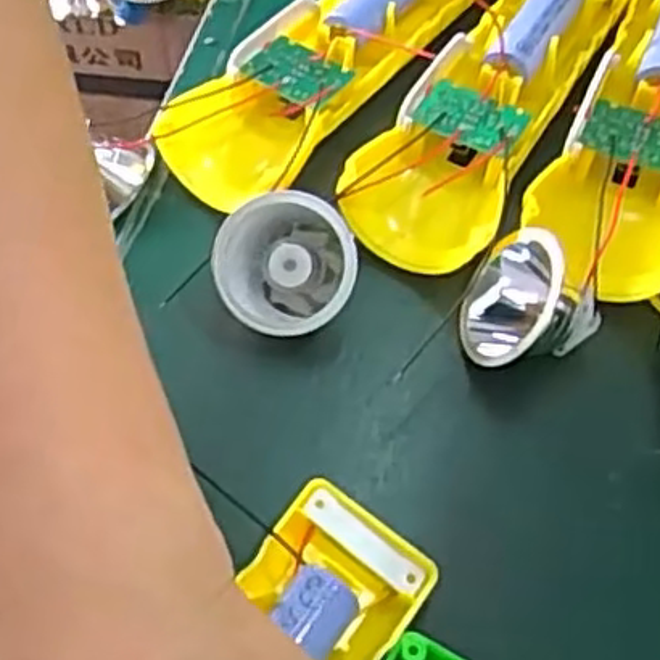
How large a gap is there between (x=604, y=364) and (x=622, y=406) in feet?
0.048

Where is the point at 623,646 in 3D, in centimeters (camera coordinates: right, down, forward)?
(7.9, 8.5, 27.6)

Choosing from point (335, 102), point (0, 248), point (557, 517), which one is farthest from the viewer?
point (335, 102)

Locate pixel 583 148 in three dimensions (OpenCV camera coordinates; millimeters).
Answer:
(84, -60, 329)

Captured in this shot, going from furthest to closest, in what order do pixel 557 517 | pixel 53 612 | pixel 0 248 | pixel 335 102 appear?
pixel 335 102 → pixel 557 517 → pixel 0 248 → pixel 53 612

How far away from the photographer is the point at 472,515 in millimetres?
296

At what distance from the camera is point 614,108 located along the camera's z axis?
34.0 cm

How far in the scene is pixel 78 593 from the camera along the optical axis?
156mm

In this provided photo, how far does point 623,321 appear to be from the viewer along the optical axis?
1.052 feet

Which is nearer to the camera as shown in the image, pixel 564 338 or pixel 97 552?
pixel 97 552

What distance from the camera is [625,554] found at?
0.944ft

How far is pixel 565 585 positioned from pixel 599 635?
0.016 m

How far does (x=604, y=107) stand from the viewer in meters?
0.341

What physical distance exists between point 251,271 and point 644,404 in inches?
5.03

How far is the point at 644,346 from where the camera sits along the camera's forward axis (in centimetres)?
31.8

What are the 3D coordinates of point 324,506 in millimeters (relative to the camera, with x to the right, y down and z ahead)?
(-2, 48, 269)

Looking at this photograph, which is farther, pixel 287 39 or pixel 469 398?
pixel 287 39

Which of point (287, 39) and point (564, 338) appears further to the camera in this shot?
point (287, 39)

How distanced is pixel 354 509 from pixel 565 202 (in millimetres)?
138

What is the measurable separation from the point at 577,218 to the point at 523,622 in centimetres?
13.8

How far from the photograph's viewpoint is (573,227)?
0.343 m

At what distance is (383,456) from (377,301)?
5.2 centimetres

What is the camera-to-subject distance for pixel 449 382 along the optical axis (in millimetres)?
315
